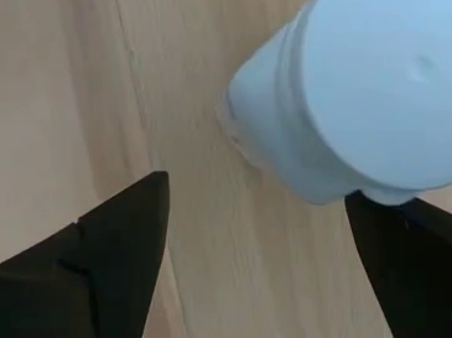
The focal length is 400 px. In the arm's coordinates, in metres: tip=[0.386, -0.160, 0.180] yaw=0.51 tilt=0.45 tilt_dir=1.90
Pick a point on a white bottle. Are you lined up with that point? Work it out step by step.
White bottle: at (374, 98)
Spot straight below the gripper: (246, 178)
Offset right in the image ≈ 0.009 m
Offset up in the image ≈ 0.018 m
Image right, in the arm's axes = (cos(yaw), sin(yaw)) = (cos(0.51), sin(0.51)) = (0.873, 0.488)
Image up, in the arm's axes = (-sin(yaw), cos(yaw)) = (-0.488, 0.873)
Move = offset right × image right + offset up × image up = 0.009 × (0.873, 0.488) + 0.018 × (-0.488, 0.873) = (-0.001, 0.020) m
Target = tip + move = (0.386, -0.160) + (-0.001, 0.020) = (0.385, -0.140) m
Length of the move = √((-0.001)² + 0.020²) = 0.02002 m
Lined up (within 0.02 m)? 0.02002 ≥ 0.02, so no
